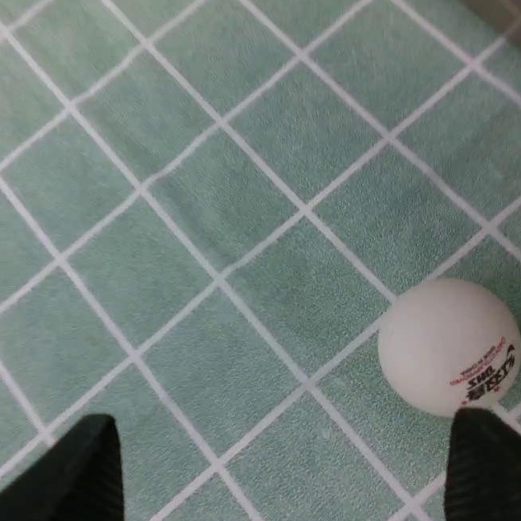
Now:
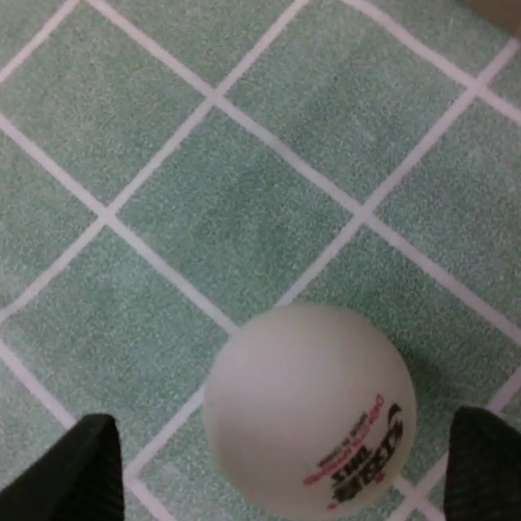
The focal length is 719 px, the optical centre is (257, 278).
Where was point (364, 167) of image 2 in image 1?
[492, 196]
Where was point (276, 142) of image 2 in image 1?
[431, 172]
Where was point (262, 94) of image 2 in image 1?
[424, 139]
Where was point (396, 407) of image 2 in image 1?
[512, 346]
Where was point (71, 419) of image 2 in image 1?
[274, 342]
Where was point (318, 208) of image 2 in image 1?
[457, 220]
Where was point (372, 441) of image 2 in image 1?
[496, 364]
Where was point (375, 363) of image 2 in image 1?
[501, 313]
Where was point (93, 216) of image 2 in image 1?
[296, 209]
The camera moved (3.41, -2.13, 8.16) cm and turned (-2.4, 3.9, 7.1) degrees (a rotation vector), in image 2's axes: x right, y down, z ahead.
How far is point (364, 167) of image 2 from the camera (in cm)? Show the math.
Same point in image 1: (492, 196)
Lens distortion: small
Without the rotation = (492, 196) rotated by (2.4, -3.9, -7.1) degrees = (427, 142)
Shift in x = 427 - 364 = 63 px
Pixels from centre = 427 - 257 = 170 px
Depth = (focal length × move right - pixels from centre × move ahead) / shift = (719 × 3.41 - 170 × 8.16) / 63 = (2451.79 - 1387.2) / 63 = 1064.59 / 63 = 16.9 cm
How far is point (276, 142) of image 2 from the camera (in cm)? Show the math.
Same point in image 1: (431, 172)
Lens distortion: small
Without the rotation = (431, 172) rotated by (2.4, -3.9, -7.1) degrees = (365, 125)
Shift in x = 365 - 276 = 89 px
Pixels from centre = 365 - 257 = 108 px
Depth = (focal length × move right - pixels from centre × move ahead) / shift = (719 × 3.41 - 108 × 8.16) / 89 = (2451.79 - 881.28) / 89 = 1570.51 / 89 = 17.6 cm
